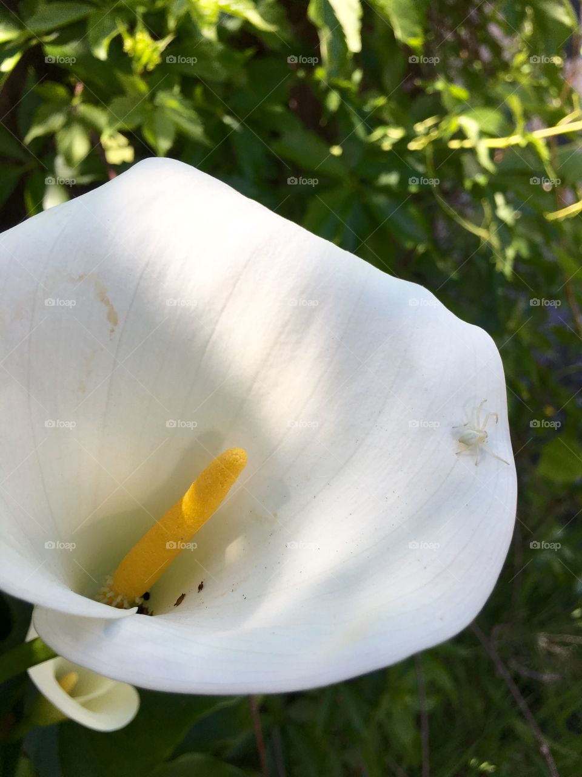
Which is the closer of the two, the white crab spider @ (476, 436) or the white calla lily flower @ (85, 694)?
white crab spider
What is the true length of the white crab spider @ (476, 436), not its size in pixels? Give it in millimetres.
19
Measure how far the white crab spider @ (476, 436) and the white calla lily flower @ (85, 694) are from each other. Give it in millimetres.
173
